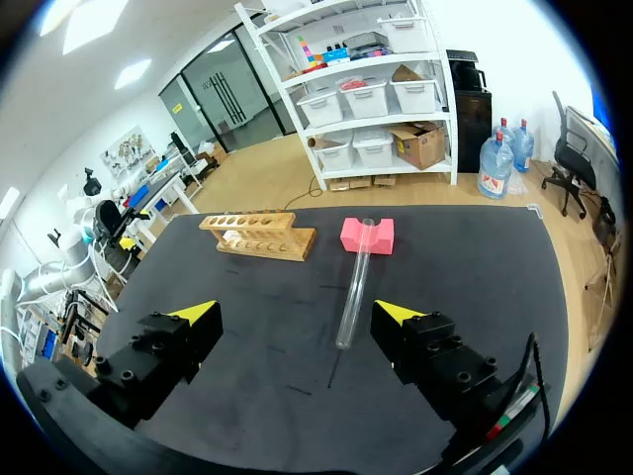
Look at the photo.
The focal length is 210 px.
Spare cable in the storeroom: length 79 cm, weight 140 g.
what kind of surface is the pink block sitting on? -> It's on a dark grey, matte tabletop.
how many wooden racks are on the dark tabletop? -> Just one
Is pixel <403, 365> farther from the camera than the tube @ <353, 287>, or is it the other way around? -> tube @ <353, 287>
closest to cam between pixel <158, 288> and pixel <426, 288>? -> pixel <426, 288>
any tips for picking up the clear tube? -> Grip it gently around its sides and lift slowly, since it looks like glass and could crack or roll.
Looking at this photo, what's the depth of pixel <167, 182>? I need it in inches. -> 58.7
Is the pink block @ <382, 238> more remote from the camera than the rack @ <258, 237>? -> No
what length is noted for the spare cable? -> The spare cable is noted as 79 cm long.
